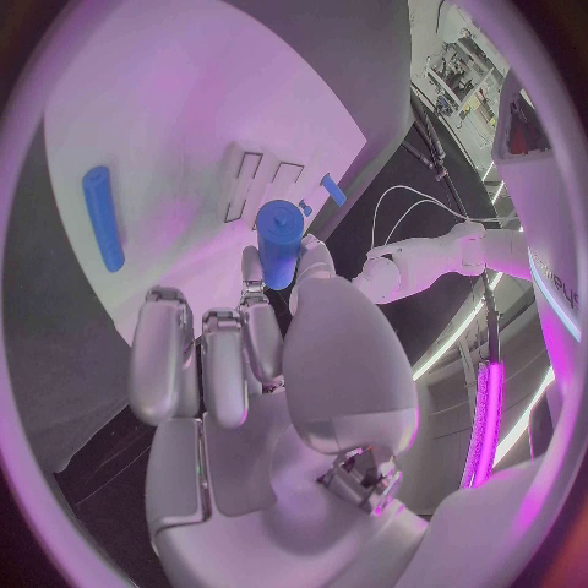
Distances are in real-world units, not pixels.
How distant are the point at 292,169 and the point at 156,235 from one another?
0.392 feet

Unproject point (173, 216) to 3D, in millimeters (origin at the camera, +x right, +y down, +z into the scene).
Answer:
(-82, -44, 97)

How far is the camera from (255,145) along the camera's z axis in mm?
107

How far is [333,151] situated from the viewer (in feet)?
0.632

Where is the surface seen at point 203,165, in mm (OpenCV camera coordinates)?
(-56, -68, 89)

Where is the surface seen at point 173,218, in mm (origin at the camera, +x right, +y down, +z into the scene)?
(-83, -43, 98)

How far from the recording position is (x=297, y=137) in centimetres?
13.1

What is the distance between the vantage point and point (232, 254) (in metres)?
0.205

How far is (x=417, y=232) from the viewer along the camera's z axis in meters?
0.574

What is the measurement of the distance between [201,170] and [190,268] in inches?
3.57

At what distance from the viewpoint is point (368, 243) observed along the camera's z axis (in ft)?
2.356

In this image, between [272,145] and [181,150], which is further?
[272,145]

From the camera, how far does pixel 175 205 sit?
0.093 meters

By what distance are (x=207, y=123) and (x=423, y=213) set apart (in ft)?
2.619

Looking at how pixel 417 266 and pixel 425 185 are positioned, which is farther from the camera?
pixel 425 185

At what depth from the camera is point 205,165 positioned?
0.090 meters

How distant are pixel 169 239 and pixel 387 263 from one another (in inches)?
14.58

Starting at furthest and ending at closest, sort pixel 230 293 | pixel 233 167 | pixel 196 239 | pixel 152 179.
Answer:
pixel 230 293 > pixel 196 239 > pixel 233 167 > pixel 152 179

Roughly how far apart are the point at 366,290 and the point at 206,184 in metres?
0.325

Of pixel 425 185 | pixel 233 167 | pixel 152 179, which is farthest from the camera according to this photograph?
pixel 425 185

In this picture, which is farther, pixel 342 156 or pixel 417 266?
pixel 417 266

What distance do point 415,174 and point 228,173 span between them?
0.763 m

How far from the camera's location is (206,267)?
17.9 centimetres
